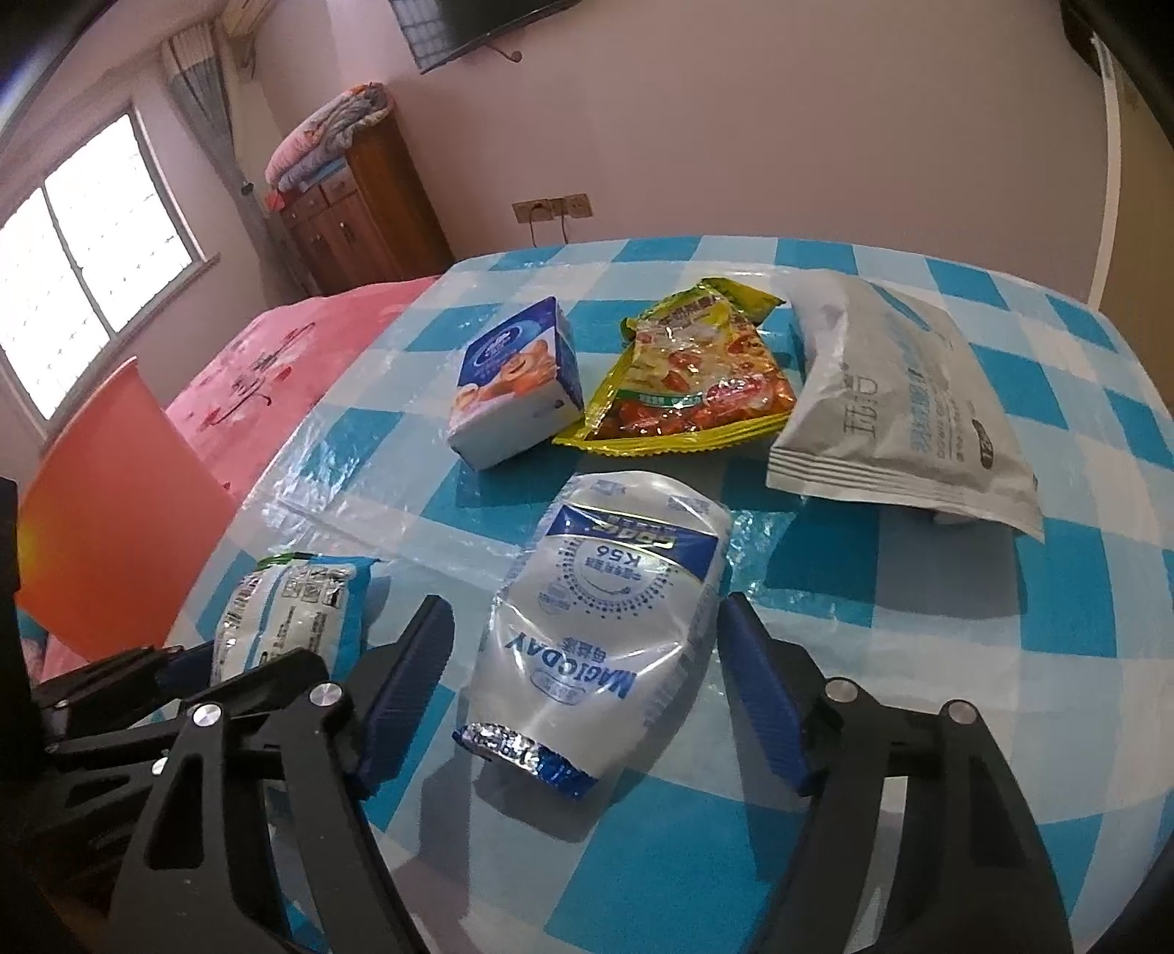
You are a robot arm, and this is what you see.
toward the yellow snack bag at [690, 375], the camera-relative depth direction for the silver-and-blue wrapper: farther
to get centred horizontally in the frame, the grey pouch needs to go left.
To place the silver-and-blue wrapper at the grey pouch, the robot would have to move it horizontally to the right in the image.
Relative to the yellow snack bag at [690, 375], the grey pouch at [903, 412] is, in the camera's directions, 5 cm to the right, 2 cm down and 6 cm back.
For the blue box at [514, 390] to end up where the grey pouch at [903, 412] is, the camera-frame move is 12 cm to the right, 1 cm down and 5 cm back.
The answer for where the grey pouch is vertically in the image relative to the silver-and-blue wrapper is up.
